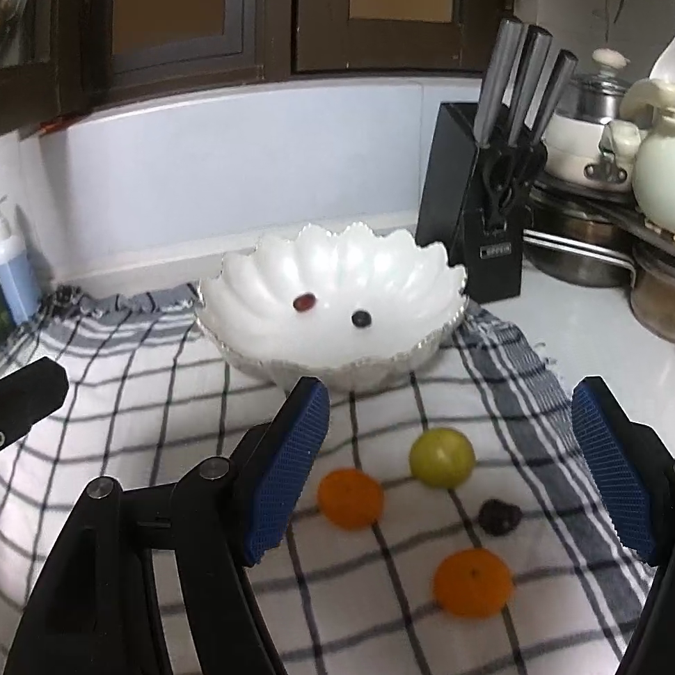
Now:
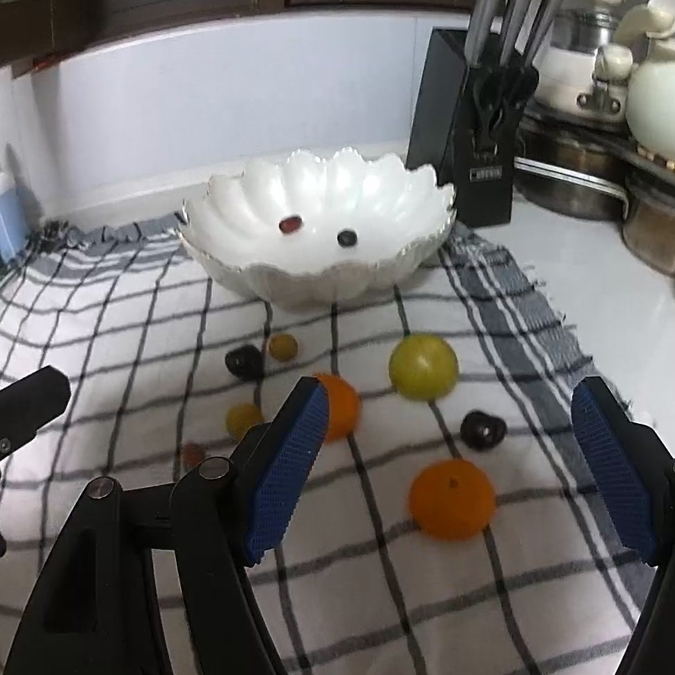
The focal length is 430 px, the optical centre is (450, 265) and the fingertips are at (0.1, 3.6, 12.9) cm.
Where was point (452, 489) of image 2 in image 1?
[474, 577]
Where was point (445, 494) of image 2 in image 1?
[467, 582]
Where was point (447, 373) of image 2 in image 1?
[465, 465]
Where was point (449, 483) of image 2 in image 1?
[471, 572]
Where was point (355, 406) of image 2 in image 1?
[378, 495]
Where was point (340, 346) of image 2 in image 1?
[360, 434]
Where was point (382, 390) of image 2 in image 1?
[403, 478]
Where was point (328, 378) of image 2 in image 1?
[351, 471]
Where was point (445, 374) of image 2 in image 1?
[462, 467]
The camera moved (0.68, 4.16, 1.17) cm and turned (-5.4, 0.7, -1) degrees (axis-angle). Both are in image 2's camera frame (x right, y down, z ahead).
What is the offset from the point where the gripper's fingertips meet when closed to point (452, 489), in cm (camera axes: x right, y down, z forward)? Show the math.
Match in image 1: (474, 577)
Lens distortion: too large to triangulate
Depth by eye ~ 19.8 cm
Right of the camera ~ 0.1 cm
Down from the camera ~ 11.4 cm
From the fingertips = (right, down, depth) - fingertips = (0.1, 11.4, 19.8) - (0.1, 3.6, 12.9) = (0.0, 7.8, 6.9) cm
Between the fingers? no
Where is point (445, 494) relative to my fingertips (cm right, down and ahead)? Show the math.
Match in image 1: (467, 582)
Lens distortion: too large to triangulate
Depth by eye ~ 19.7 cm
Right of the camera ~ -0.3 cm
Down from the camera ~ 11.7 cm
From the fingertips = (right, down, depth) - fingertips = (-0.3, 11.7, 19.7) - (0.1, 3.6, 12.9) = (-0.4, 8.1, 6.8) cm
Between the fingers? no
